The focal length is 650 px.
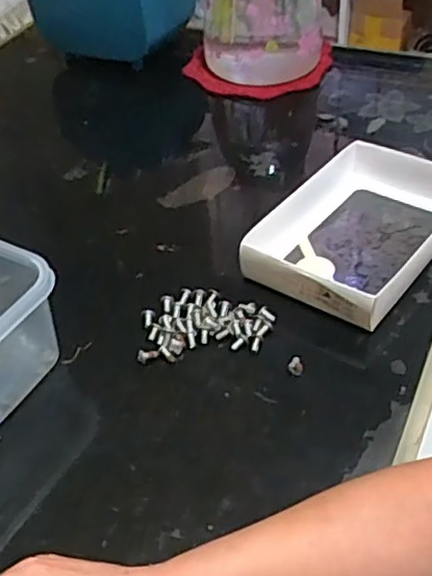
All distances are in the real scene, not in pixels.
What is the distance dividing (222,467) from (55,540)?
0.395 feet

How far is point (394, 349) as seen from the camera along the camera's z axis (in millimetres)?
521

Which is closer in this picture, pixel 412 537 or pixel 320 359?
pixel 412 537

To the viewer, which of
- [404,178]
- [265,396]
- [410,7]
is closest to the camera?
[265,396]

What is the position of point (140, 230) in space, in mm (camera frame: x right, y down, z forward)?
(-74, -55, 646)

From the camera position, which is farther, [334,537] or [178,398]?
[178,398]

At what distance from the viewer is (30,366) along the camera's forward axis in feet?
1.70

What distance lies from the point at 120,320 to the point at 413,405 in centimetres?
25.2

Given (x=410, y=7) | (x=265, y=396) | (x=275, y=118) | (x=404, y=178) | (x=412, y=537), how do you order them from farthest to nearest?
(x=410, y=7) > (x=275, y=118) > (x=404, y=178) > (x=265, y=396) > (x=412, y=537)

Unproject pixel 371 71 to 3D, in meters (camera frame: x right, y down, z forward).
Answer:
(0.206, -0.284, 0.888)

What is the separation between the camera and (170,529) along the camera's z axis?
41.1 cm

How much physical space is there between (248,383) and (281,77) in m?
0.53

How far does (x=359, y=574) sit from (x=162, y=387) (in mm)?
216

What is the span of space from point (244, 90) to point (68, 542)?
626 mm

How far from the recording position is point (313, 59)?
895mm

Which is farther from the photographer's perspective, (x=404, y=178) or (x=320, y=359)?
(x=404, y=178)

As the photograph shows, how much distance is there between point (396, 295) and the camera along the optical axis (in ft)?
1.82

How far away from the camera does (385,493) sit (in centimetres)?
35.7

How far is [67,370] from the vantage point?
523mm

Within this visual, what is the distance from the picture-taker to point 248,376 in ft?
1.65

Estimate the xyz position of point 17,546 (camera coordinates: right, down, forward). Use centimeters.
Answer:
(-13.1, 16.9, 41.3)

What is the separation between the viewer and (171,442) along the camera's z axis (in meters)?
0.46

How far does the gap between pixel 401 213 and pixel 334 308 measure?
0.570 feet
